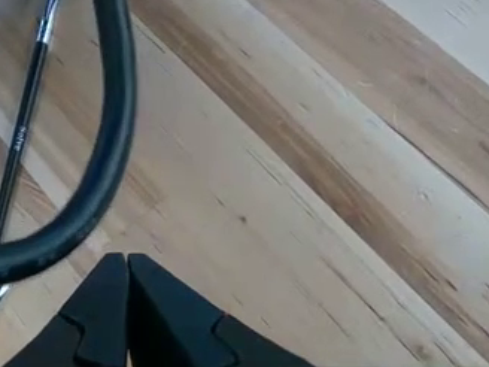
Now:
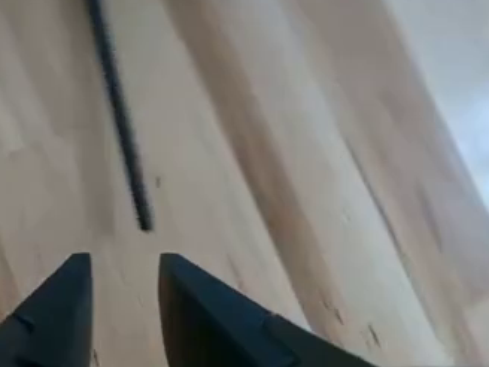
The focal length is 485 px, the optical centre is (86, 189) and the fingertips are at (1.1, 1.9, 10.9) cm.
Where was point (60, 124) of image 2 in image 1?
[149, 200]
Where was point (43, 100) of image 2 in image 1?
[131, 185]
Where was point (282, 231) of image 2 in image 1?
[370, 229]
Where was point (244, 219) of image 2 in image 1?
[329, 227]
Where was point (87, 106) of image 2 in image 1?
[165, 179]
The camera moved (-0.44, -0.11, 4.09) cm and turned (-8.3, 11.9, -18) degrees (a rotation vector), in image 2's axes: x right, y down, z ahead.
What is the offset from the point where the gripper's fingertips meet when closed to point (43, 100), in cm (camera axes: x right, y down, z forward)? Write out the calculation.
Match in image 1: (131, 185)
Lens distortion: small, but the parallax is too slight for a reliable depth
Estimated depth ≈ 16.2 cm
Right of the camera = (x − centre x) × depth / focal length = (43 − 86) × 16.2 / 485 = -1.4 cm
Down from the camera = (y − centre y) × depth / focal length = (100 − 189) × 16.2 / 485 = -3.0 cm
Offset = (right, down, depth) − fingertips = (-1.4, -3.0, 16.2) − (1.1, 1.9, 10.9) = (-2.5, -4.9, 5.3) cm
Is that point where the fingertips would close? no
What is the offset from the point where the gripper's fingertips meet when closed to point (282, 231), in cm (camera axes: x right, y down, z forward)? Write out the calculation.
Match in image 1: (370, 229)
Lens distortion: small
With the camera's turn undone = (370, 229) rotated by (8.3, -11.9, 18) degrees = (234, 222)
Shift in x = 234 − 282 = -48 px
Pixels from centre = 234 − 86 = 148 px
Depth = (focal length × move right − pixels from centre × move ahead) / shift = (485 × (-0.44) − 148 × 4.09) / (-48) = (-213.4 − 605.32) / (-48) = -818.72 / (-48) = 17.1 cm
Right of the camera = (x − centre x) × depth / focal length = (282 − 86) × 17.1 / 485 = 6.9 cm
Down from the camera = (y − centre y) × depth / focal length = (231 − 189) × 17.1 / 485 = 1.5 cm
Offset = (right, down, depth) − fingertips = (6.9, 1.5, 17.1) − (1.1, 1.9, 10.9) = (5.8, -0.4, 6.2) cm
Is that point where the fingertips would close? no
